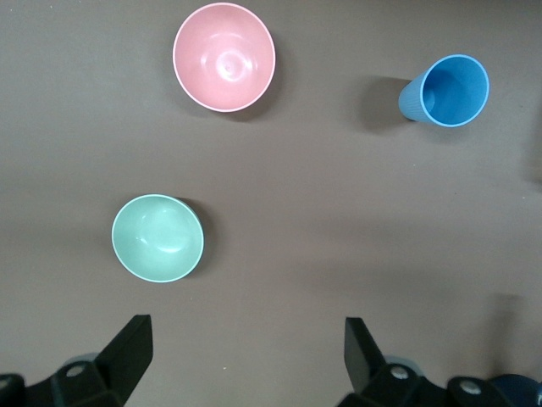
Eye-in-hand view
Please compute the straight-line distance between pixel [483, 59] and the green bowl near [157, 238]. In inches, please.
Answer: 22.4 inches
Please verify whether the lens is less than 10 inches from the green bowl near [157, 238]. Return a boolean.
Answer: false
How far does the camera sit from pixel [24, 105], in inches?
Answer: 19.5 inches
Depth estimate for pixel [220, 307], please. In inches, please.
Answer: 22.0 inches
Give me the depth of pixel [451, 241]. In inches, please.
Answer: 21.1 inches
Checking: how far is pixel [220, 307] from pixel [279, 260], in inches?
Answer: 5.2 inches
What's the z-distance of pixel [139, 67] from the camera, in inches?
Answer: 19.1 inches
